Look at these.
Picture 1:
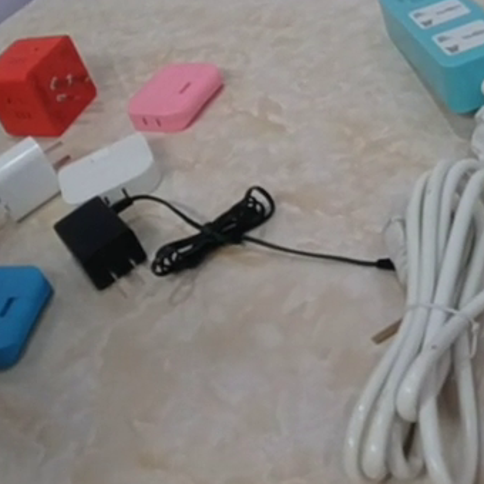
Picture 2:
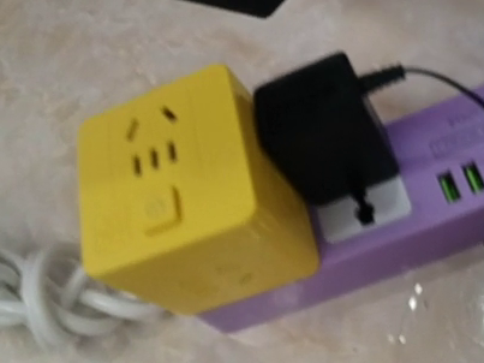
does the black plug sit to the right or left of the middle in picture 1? left
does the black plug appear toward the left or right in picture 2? right
